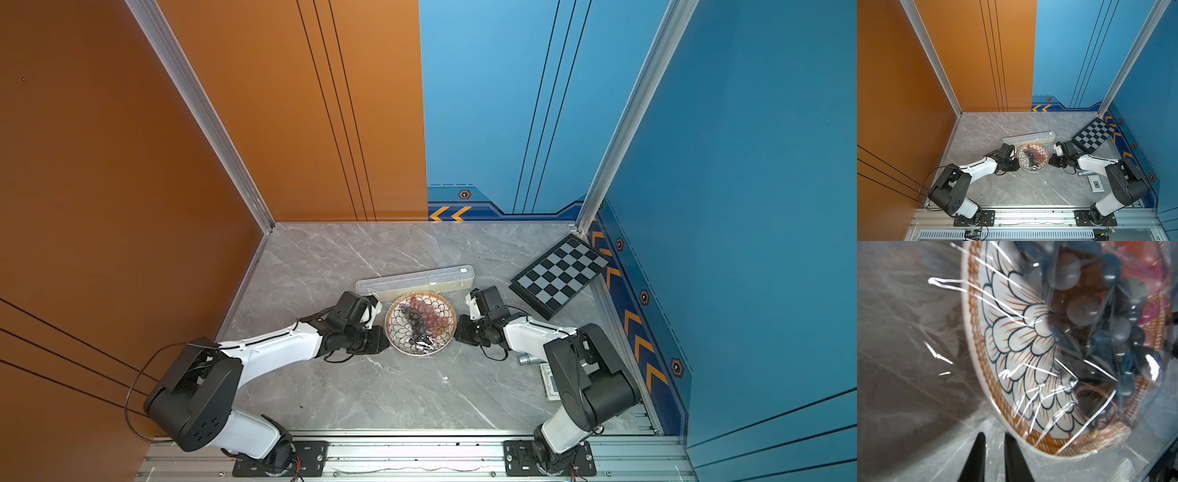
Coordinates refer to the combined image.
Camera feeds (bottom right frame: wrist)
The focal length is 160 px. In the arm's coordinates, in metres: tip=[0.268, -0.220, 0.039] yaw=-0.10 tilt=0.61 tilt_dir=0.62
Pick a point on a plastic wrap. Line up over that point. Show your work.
Plastic wrap: at (942, 359)
Going straight down, the gripper lands at: (982, 422)
Error right in the picture ≈ -0.027 m
Error up in the picture ≈ 0.046 m
Picture right, in the arm's axes = (cos(yaw), sin(yaw)) = (cos(-0.10), sin(-0.10)) = (0.995, -0.100)
Picture up, in the arm's axes = (-sin(yaw), cos(yaw)) = (0.100, 0.995)
Move = error right × picture right + error up × picture up = -0.027 × (0.995, -0.100) + 0.046 × (0.100, 0.995) = (-0.022, 0.048) m
New position = tip + move = (0.268, -0.220) + (-0.022, 0.048) = (0.246, -0.172) m
Distance to move = √((-0.022)² + 0.048²) = 0.053 m
Lined up before moving (within 0.02 m)? 0.053 ≥ 0.02, so no
